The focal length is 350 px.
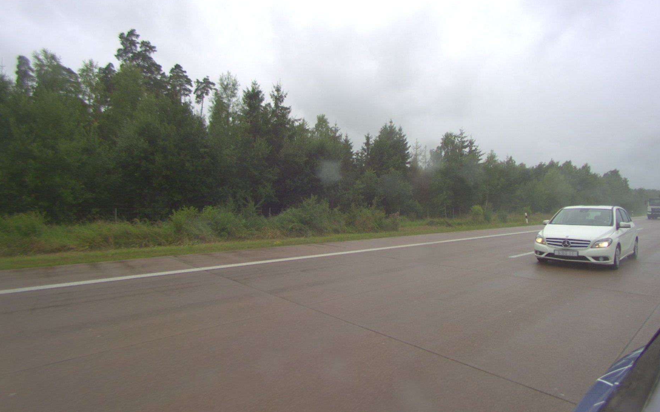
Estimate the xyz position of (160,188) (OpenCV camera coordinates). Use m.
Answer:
(-11.63, -1.18, 24.08)

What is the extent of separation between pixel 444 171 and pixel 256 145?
91.2ft

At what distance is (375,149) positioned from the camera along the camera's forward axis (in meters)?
43.7

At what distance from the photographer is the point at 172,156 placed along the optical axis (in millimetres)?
23221

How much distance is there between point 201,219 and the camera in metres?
19.4

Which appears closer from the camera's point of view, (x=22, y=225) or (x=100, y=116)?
(x=22, y=225)

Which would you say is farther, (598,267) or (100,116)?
(100,116)

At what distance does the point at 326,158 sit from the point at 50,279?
24.2 metres

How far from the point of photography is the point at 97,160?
22477mm

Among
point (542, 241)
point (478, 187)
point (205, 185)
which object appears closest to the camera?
point (542, 241)

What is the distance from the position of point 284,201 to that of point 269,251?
17.9 metres

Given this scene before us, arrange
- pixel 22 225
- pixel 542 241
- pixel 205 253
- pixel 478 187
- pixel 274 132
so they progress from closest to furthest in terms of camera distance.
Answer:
pixel 542 241 → pixel 205 253 → pixel 22 225 → pixel 274 132 → pixel 478 187

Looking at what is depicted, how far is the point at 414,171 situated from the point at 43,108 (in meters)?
39.2

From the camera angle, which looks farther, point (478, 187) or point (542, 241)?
point (478, 187)

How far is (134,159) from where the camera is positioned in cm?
2296

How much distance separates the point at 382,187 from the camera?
130ft

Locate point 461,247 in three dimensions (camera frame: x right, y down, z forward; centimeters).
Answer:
(470, 143, 1268)

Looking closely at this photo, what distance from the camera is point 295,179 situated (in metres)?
28.6

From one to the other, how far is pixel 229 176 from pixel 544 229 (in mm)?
21232

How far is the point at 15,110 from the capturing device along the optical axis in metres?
18.5

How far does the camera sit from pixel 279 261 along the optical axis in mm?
9476

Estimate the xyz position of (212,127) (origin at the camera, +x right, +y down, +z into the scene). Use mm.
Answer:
(-8401, -5423, 25110)

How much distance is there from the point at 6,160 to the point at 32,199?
2099 mm
